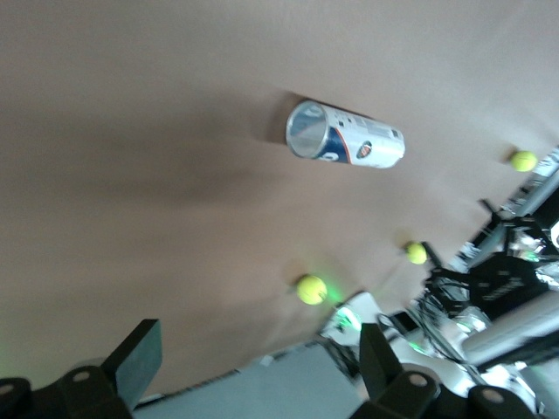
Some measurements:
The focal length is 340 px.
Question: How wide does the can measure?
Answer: 71 millimetres

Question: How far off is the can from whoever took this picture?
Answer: 469 millimetres

